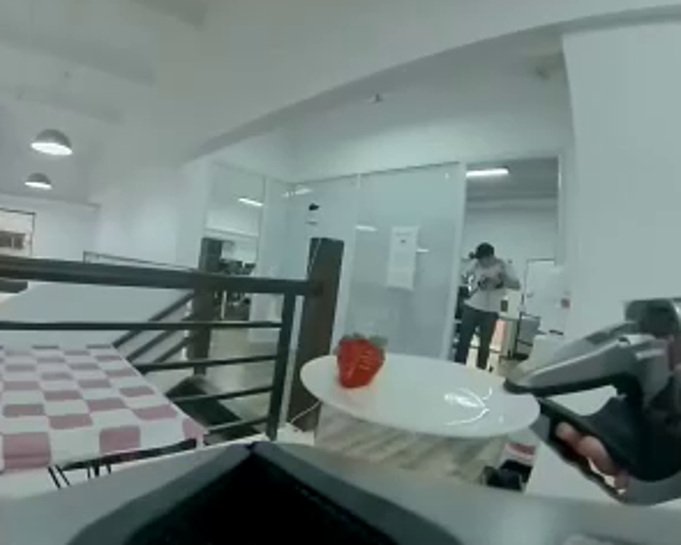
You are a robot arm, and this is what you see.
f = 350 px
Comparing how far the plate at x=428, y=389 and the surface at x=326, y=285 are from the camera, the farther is the surface at x=326, y=285.
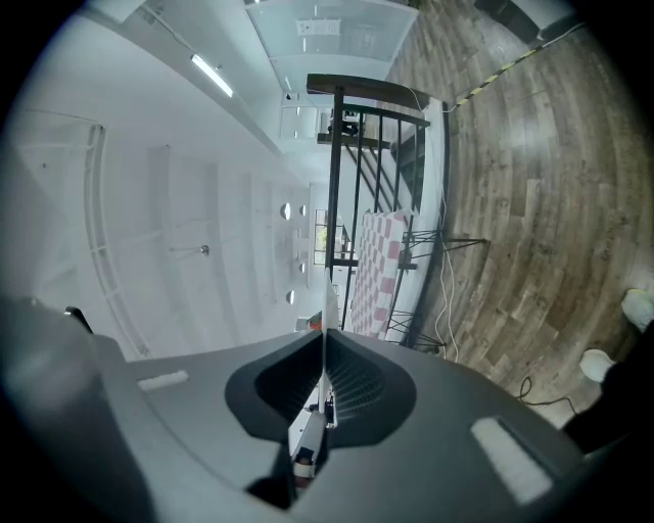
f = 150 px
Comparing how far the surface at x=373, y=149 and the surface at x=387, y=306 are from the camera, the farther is the surface at x=373, y=149.
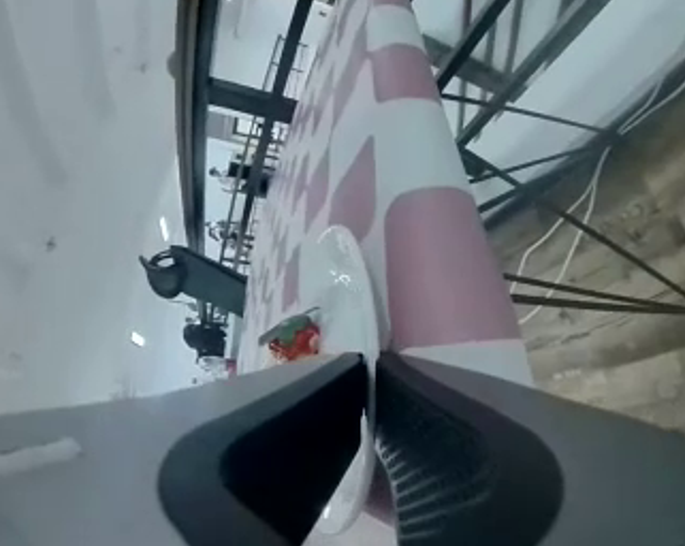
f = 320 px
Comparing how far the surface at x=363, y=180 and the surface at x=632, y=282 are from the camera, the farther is the surface at x=632, y=282.
